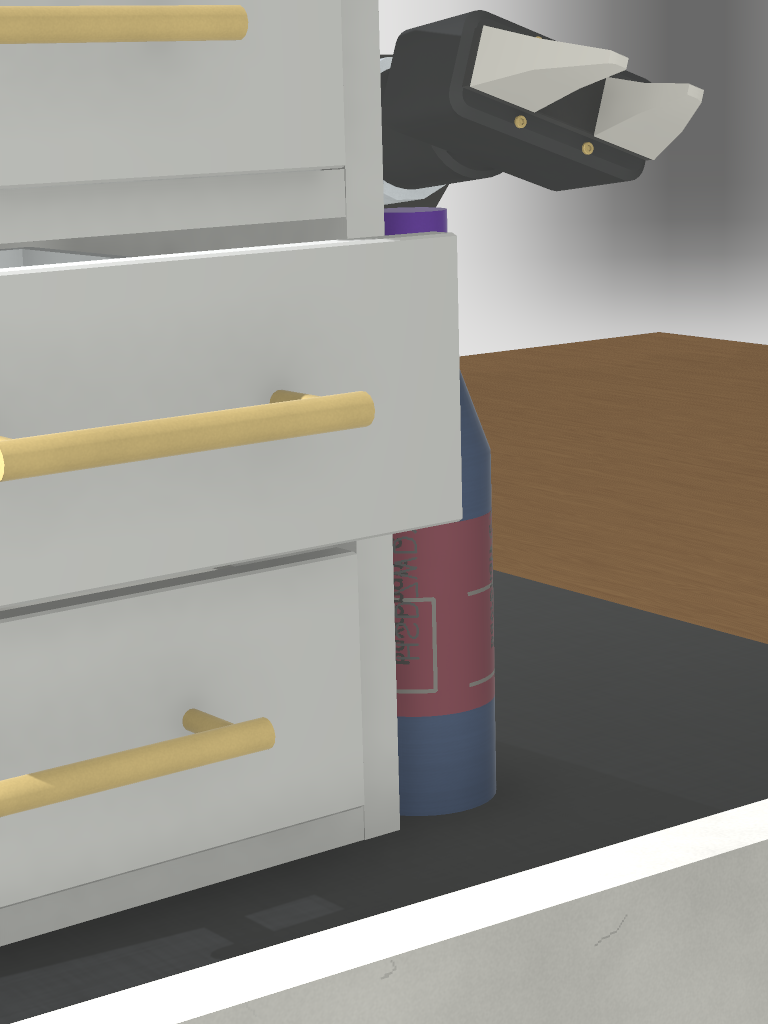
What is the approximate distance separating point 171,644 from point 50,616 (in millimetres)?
49

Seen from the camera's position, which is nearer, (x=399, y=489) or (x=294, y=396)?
(x=294, y=396)

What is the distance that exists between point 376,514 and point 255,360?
71mm

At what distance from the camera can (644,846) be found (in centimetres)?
50.1

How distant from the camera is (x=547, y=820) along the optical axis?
2.741 ft

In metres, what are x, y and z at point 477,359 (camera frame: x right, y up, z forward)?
(0.288, 0.470, 6.715)

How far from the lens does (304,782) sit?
0.783 metres

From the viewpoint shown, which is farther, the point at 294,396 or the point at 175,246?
the point at 175,246

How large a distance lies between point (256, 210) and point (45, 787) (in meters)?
0.212

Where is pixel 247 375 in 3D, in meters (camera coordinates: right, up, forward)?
(-0.042, 0.042, 0.670)

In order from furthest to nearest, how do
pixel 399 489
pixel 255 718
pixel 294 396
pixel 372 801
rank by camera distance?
pixel 372 801
pixel 255 718
pixel 399 489
pixel 294 396

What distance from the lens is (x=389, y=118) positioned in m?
0.893

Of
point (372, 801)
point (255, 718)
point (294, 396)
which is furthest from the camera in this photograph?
point (372, 801)

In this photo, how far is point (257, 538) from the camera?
2.236 ft

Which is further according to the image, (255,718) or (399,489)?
(255,718)

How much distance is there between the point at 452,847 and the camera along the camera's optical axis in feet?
2.655

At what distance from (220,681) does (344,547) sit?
0.259ft

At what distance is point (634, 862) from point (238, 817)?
0.298 m

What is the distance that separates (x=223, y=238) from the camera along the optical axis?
837mm

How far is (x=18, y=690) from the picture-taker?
70.5 centimetres

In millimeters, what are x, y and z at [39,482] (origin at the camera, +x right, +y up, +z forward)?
(-100, 9, 631)

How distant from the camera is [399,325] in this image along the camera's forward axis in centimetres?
70.4

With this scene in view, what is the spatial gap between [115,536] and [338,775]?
0.590 ft
